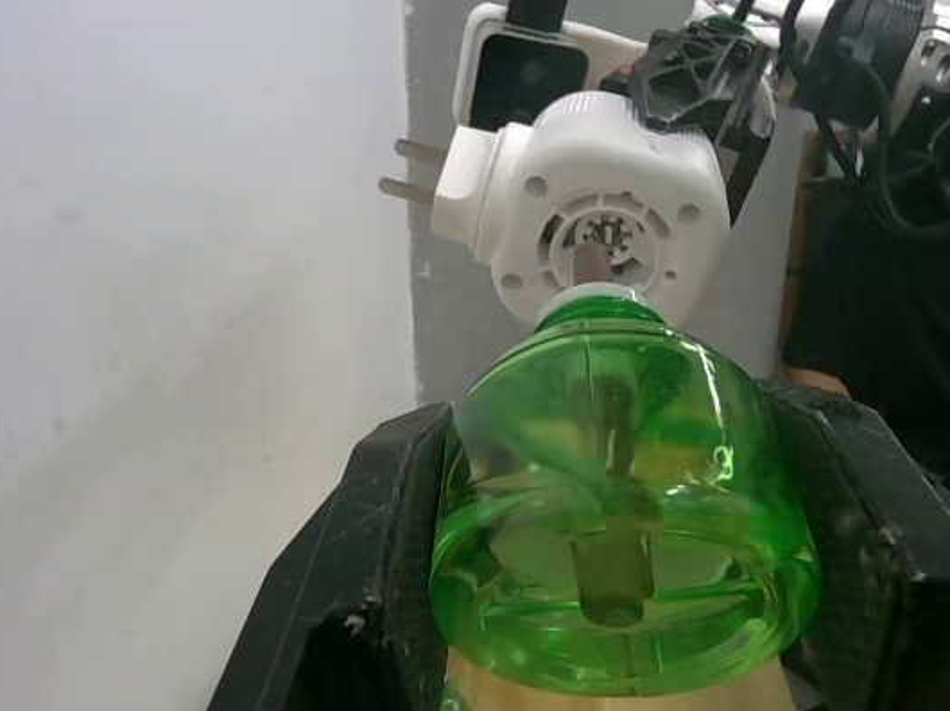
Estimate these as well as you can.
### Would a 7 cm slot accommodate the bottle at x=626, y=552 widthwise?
Yes

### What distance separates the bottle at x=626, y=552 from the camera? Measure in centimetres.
Approx. 7.6 cm

